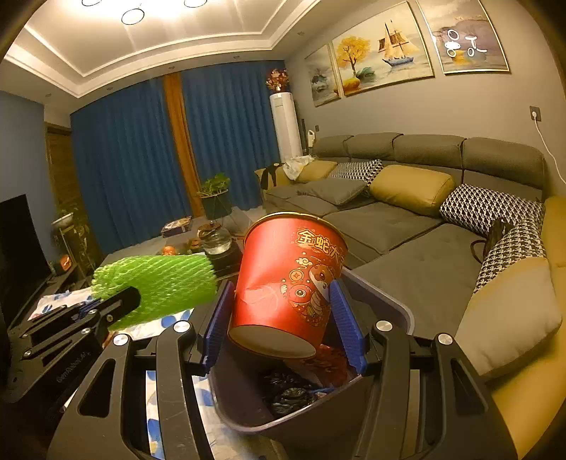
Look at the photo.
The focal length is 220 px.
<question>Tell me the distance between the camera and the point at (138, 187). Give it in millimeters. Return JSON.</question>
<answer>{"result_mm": 2730}</answer>
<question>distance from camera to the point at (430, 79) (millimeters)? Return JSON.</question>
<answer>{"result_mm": 1131}</answer>
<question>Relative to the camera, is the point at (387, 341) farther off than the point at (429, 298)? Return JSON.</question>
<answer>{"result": false}</answer>
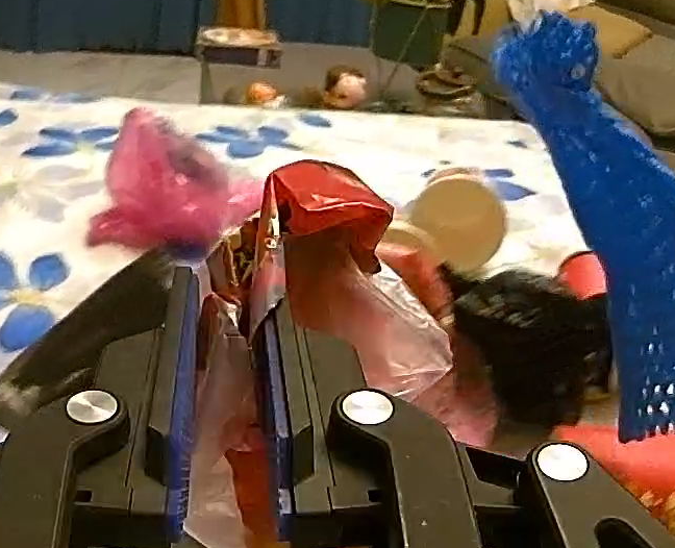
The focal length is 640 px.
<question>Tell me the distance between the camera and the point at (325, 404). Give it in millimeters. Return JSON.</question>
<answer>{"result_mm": 83}</answer>
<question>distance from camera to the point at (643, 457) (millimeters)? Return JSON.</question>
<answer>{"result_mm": 234}</answer>
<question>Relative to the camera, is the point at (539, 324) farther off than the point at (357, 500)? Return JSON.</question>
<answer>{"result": true}</answer>
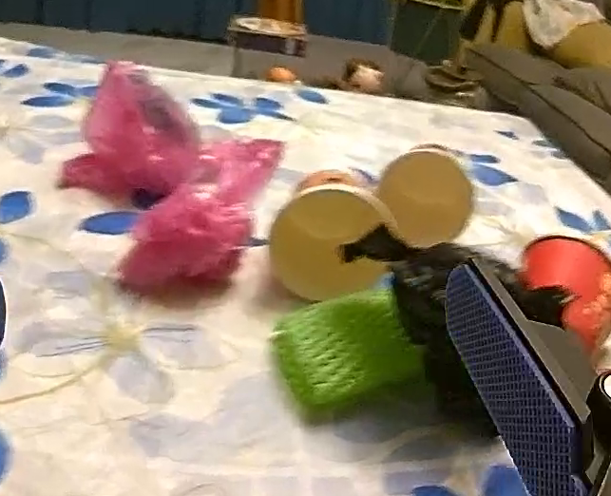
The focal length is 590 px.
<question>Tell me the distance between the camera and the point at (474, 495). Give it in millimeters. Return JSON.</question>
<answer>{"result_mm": 242}</answer>
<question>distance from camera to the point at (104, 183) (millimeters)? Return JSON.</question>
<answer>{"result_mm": 402}</answer>
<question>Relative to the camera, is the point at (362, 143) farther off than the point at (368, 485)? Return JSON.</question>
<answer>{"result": true}</answer>
